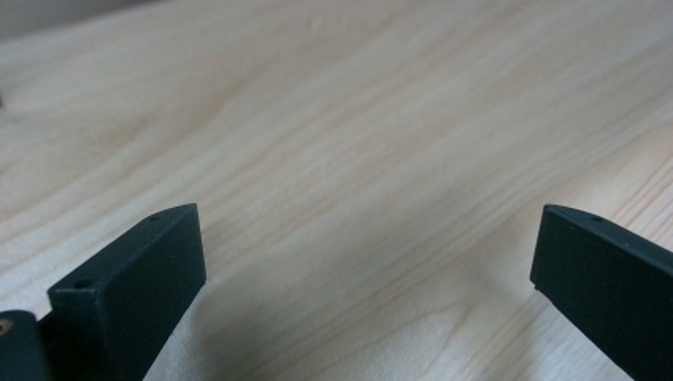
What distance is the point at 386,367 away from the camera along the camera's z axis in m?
0.13

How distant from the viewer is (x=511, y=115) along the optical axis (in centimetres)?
19.2

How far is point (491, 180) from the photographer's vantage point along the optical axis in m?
0.17

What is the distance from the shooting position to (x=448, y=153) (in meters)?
0.18

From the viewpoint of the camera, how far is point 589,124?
0.629 ft

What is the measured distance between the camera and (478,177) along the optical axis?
17.1 centimetres

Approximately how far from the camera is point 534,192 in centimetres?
16.8
